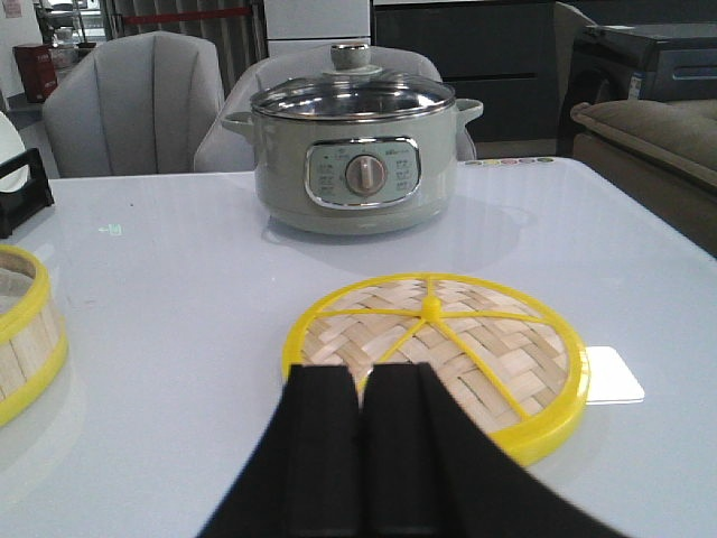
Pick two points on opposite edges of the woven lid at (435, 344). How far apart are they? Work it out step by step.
True size ≈ 21.5 cm
Endpoints: (319, 301), (584, 401)
Size in the image = √((584 − 319)² + (401 − 301)²) = 283 px
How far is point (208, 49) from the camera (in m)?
1.416
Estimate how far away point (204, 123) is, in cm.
137.5
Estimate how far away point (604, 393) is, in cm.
38.3
